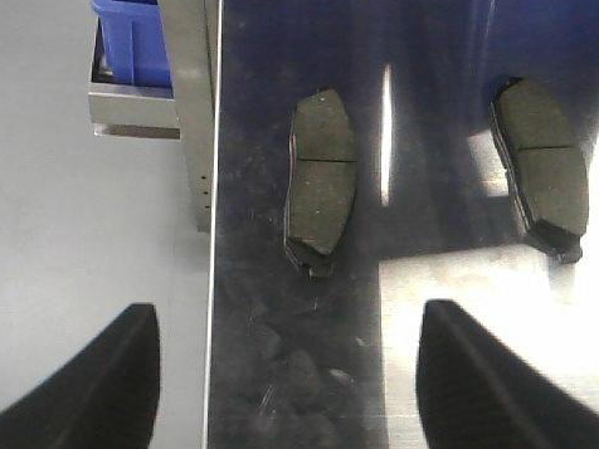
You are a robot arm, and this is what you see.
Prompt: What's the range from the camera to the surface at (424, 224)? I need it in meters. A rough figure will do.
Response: Somewhere near 0.32 m.

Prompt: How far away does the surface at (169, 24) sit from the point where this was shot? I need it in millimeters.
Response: Maybe 651 mm.

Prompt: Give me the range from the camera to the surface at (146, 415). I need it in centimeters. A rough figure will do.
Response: 11 cm.

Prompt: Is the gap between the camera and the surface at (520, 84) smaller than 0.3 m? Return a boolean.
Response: false

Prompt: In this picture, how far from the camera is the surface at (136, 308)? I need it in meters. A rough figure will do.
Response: Depth: 0.12 m.

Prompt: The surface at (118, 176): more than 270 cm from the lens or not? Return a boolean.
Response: false

